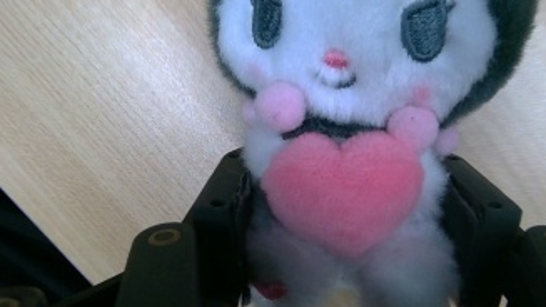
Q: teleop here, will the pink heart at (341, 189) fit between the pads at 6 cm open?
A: Yes
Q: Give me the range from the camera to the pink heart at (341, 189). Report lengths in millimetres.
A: 60 mm
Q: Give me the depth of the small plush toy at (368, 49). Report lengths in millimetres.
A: 61 mm
